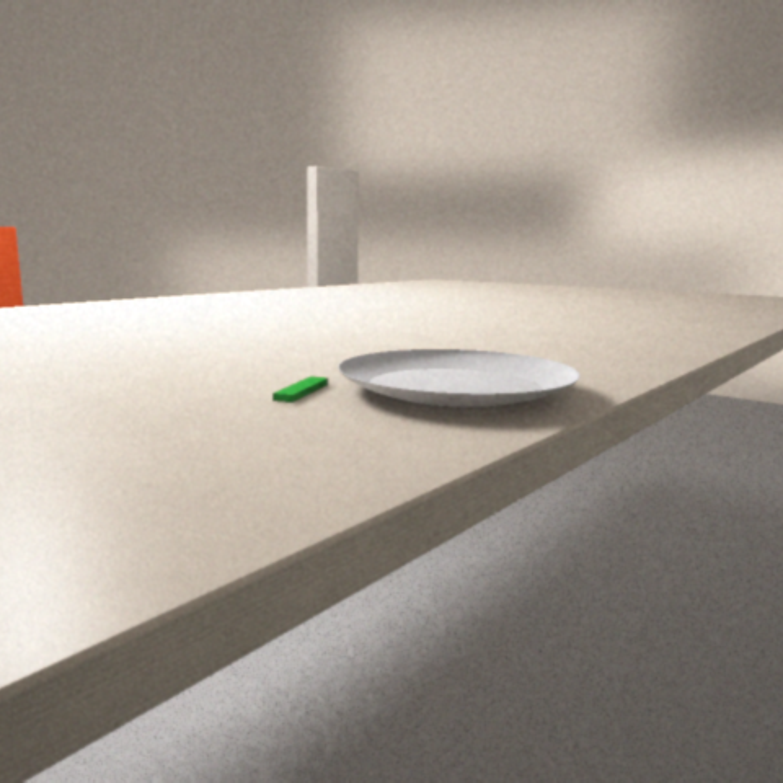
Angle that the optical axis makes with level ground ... 13°
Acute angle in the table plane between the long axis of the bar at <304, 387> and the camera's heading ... 17°
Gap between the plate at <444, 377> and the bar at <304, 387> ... 0.014 m
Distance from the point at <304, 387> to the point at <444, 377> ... 0.118 m
